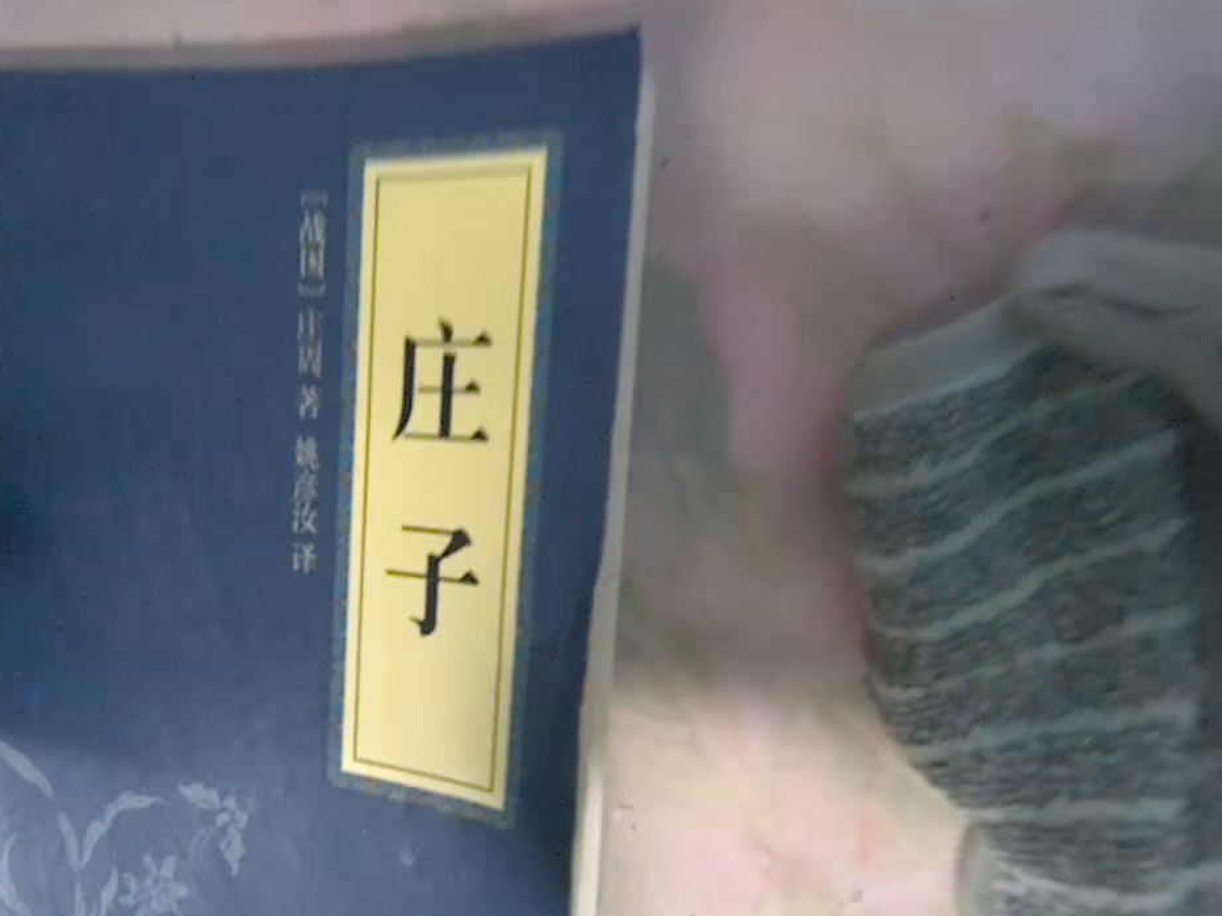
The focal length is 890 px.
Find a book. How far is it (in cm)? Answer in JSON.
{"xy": [263, 291], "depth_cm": 14.4}
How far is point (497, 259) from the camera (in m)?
0.13
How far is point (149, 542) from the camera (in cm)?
15.1
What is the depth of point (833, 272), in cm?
15.2
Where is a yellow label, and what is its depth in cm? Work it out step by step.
Location: (447, 323)
Opposite edges: (352, 471), (525, 479)
Apparent size = √((525 - 352)² + (479 - 471)²) = 173 px
Real size ≈ 2.8 cm
Distance = focal length · real size / apparent size = 890 · 2.8 / 173 = 14.4 cm
